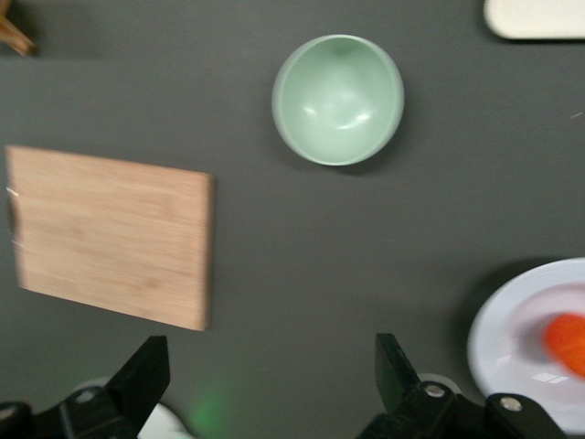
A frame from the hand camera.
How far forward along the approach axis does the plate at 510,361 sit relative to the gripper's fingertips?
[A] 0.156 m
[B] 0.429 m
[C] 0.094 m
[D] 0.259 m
D
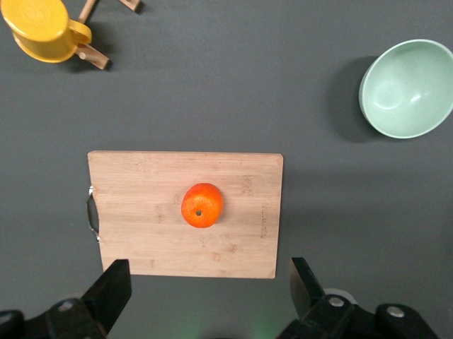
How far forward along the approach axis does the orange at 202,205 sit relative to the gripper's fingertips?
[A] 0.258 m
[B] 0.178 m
A
